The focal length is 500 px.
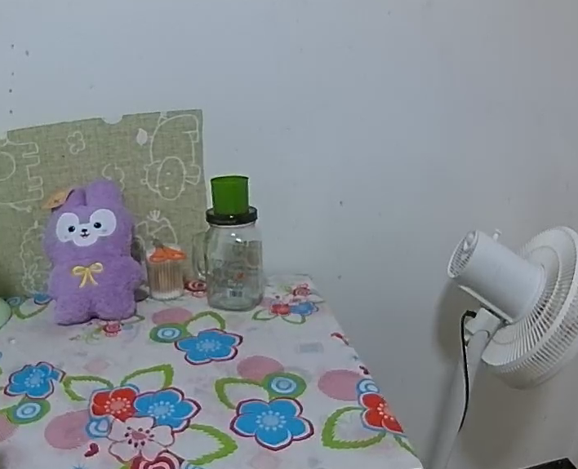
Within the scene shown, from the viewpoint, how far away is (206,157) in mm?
799

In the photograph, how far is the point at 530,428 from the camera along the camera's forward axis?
1152 mm

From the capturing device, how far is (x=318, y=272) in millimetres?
892

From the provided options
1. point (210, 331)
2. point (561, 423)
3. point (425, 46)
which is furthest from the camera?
point (561, 423)

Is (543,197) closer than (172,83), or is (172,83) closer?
(172,83)

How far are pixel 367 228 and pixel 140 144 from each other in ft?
1.349

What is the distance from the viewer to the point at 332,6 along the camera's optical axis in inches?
30.57

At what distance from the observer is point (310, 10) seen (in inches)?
30.35

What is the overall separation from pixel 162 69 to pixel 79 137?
0.169 metres

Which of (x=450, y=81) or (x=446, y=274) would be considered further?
(x=446, y=274)

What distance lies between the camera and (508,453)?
1162 mm

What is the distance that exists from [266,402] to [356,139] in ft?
1.642

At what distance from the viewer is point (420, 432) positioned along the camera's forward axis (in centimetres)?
105.9

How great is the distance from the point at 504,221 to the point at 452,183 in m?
0.149

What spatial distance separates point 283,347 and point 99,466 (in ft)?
0.935

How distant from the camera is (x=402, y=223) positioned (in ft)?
2.968

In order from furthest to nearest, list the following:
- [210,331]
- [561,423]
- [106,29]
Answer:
1. [561,423]
2. [106,29]
3. [210,331]

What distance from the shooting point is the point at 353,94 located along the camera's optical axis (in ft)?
2.700

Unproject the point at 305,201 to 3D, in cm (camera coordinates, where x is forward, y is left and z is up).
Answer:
(85.3, -2.9, 5.5)

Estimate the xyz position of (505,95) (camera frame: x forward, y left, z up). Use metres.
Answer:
(0.885, -0.423, 0.280)

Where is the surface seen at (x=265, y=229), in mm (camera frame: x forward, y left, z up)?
(851, 39, 8)

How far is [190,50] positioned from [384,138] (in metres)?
0.349

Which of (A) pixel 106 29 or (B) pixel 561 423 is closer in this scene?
(A) pixel 106 29
